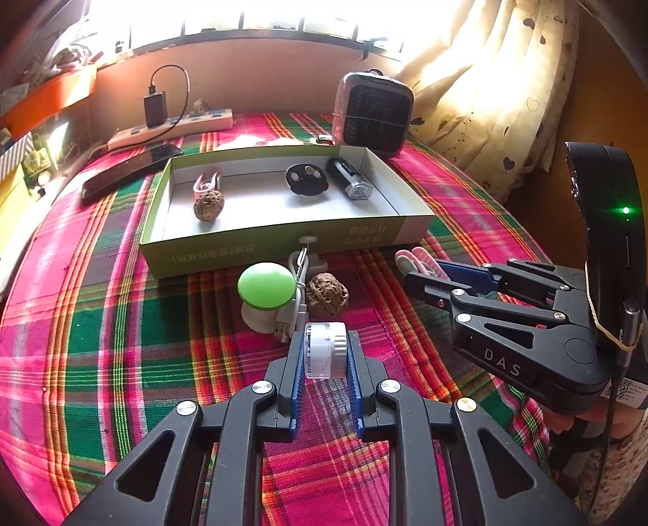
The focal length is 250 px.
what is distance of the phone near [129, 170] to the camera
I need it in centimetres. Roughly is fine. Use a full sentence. Measured from the camera, the phone near [129, 170] is 24 cm away.
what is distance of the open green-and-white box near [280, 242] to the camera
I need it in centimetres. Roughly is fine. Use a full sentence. Measured from the camera, the open green-and-white box near [280, 242] is 17 cm away.
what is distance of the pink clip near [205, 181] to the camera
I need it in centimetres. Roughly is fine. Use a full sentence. Measured from the camera, the pink clip near [205, 181] is 22 cm away.
